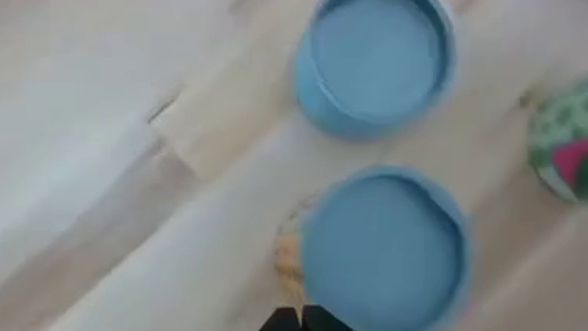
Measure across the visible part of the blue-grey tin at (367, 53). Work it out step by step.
Real size ≈ 6.2 cm
Endpoints: (310, 25), (444, 92)
Size in pixels = √((444 − 310)² + (92 − 25)²) = 150 px
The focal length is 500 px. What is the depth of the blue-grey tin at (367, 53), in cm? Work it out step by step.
Depth = focal length × real size ÷ size in pixels = 500 × 6.2 ÷ 150 = 20.7 cm
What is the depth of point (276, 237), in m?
0.230
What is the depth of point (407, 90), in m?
0.214
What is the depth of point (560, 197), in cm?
24.8
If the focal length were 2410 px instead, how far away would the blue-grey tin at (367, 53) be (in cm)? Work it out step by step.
Depth = focal length × real size ÷ size in pixels = 2410 × 6.2 ÷ 150 = 99.6 cm
